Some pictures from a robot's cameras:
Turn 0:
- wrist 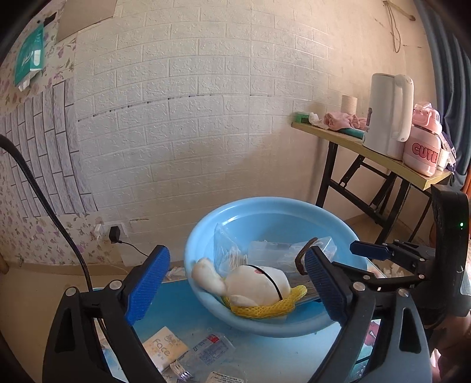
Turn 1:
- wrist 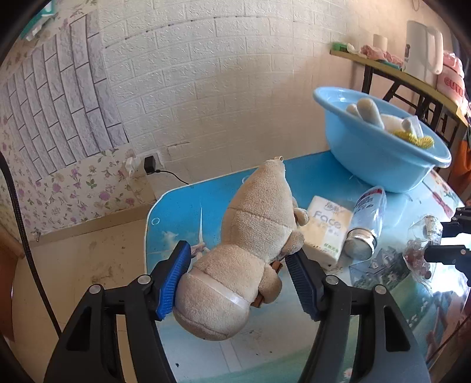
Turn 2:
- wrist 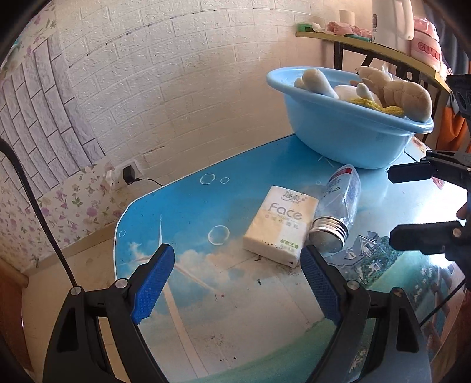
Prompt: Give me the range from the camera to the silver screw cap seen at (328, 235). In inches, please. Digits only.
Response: 4.7

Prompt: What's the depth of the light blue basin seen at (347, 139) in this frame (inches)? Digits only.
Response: 6.1

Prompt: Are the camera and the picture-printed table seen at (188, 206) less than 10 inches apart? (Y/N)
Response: Y

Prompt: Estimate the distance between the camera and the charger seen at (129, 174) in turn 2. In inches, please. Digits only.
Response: 24.1

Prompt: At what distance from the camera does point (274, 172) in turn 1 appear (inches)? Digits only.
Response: 4.4

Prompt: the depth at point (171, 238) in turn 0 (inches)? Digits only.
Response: 31.9

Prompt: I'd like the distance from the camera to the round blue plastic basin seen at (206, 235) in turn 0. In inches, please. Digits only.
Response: 10.4

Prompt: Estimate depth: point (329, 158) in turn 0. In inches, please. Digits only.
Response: 28.0

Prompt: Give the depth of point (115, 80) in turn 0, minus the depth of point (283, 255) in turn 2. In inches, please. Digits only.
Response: 11.8

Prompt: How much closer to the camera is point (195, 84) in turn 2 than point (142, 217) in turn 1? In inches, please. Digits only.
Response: 13.2

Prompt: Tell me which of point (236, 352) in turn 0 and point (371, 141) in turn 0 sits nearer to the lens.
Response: point (236, 352) in turn 0

